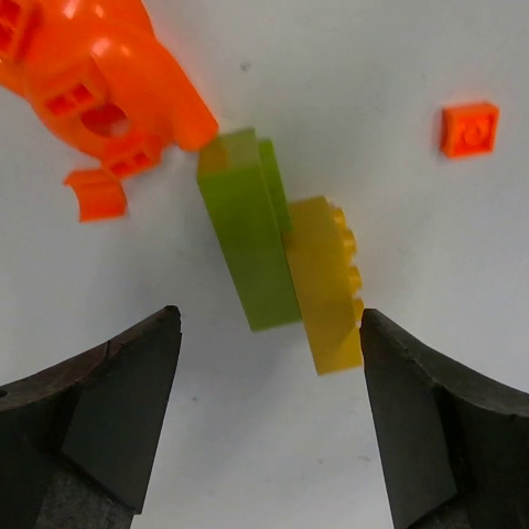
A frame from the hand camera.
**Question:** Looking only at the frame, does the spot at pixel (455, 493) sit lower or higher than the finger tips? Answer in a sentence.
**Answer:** The spot at pixel (455, 493) is lower in the frame.

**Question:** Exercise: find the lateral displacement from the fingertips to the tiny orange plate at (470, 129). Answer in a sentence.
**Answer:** The left/right displacement of the tiny orange plate at (470, 129) relative to the tool tip is 6.8 centimeters to the right.

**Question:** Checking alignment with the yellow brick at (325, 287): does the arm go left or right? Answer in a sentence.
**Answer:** To grasp the yellow brick at (325, 287), the jaws have to slide right.

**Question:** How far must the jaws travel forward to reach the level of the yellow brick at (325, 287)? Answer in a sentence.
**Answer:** Looking down the gripper's axis, the fingertips are behind the yellow brick at (325, 287) by 0.7 centimeters.

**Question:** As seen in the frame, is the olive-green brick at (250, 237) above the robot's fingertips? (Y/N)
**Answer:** Y.

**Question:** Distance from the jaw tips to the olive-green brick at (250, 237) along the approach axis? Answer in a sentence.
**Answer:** Projected onto the approach axis, the distance from the fingertips to the olive-green brick at (250, 237) comes to 1.0 centimeters.

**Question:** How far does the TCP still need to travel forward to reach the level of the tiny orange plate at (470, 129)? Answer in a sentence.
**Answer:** To be level with the tiny orange plate at (470, 129), the gripper must still advance 4.6 centimeters.

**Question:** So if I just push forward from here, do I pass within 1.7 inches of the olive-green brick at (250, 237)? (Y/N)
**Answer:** Y

